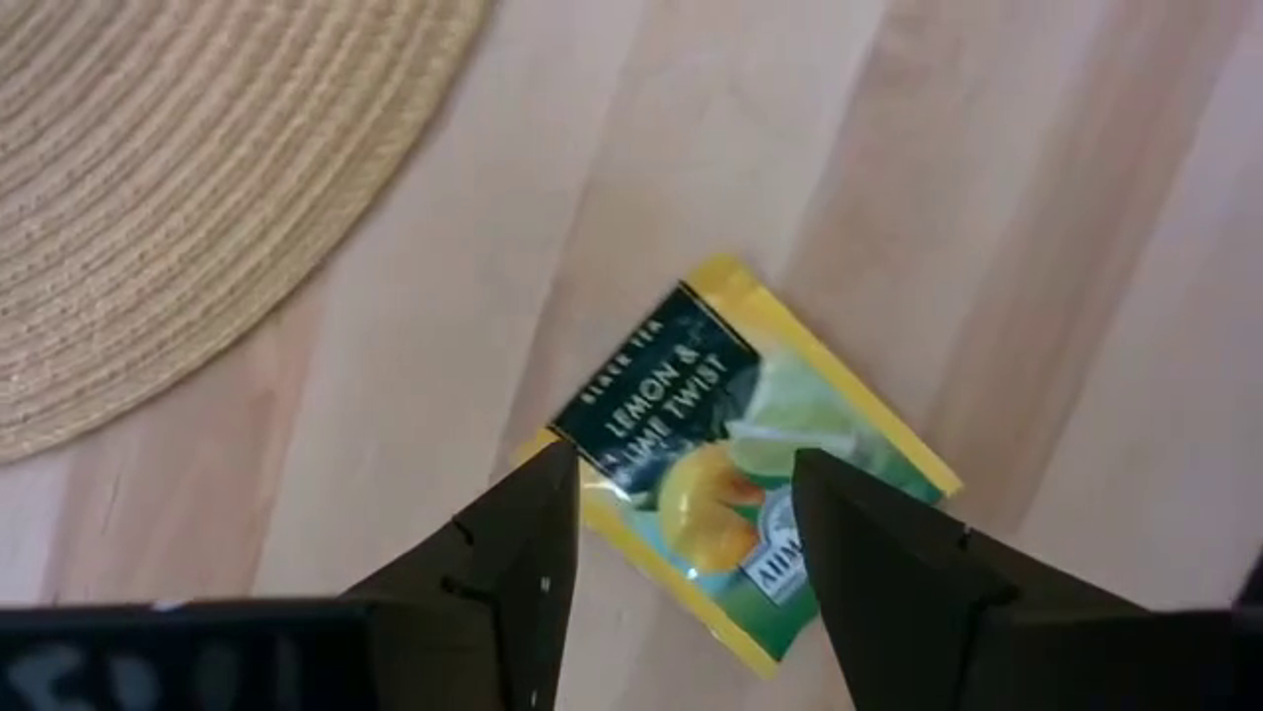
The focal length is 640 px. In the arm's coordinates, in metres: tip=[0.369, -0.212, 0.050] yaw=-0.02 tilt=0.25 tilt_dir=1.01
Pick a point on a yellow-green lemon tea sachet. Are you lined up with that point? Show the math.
Yellow-green lemon tea sachet: at (760, 445)
Spot straight below the gripper: (664, 428)
Error right in the image ~ 0.022 m
Error up in the image ~ -0.004 m
Image right, in the arm's axes = (cos(yaw), sin(yaw)) = (cos(-0.02), sin(-0.02)) = (1.000, -0.020)
Image up, in the arm's axes = (-sin(yaw), cos(yaw)) = (0.020, 1.000)
Move = error right * image right + error up * image up = 0.022 * (1.000, -0.020) + (-0.004) * (0.020, 1.000) = (0.022, -0.004) m
Target = tip + move = (0.369, -0.212) + (0.022, -0.004) = (0.391, -0.216) m
Distance to move = sqrt(0.022**2 + (-0.004)**2) = 0.022 m
Lined up (within 0.02 m)? 0.022 >= 0.02, so no
